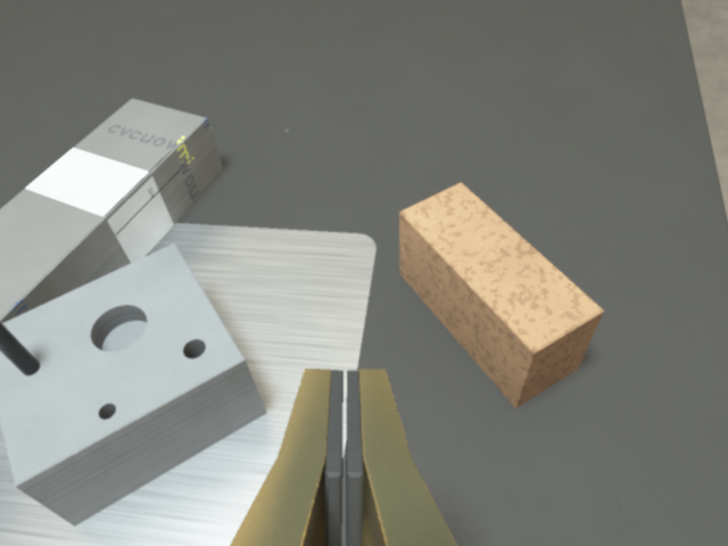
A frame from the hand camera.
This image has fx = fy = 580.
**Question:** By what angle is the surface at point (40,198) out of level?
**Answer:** ~0°

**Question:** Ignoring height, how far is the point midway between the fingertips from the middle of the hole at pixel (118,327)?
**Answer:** ~138 mm

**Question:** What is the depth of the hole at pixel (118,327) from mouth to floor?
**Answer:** ~12 mm

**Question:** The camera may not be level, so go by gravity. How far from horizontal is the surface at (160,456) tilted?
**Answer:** ~90°

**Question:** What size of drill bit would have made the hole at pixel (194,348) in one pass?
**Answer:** ~10 mm

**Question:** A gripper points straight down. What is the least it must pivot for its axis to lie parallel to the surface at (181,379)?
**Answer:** ~90°

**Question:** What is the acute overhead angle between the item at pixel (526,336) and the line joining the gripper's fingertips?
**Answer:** ~59°

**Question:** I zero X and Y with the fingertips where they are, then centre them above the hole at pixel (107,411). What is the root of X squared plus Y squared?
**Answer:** ~112 mm

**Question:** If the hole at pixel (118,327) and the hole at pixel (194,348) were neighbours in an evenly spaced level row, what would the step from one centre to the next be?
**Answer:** ~37 mm

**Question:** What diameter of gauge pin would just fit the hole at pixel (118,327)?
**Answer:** ~24 mm

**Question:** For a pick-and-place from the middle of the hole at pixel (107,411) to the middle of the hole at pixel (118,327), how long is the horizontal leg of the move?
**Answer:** ~40 mm

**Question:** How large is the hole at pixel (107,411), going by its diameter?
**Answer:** ~7 mm

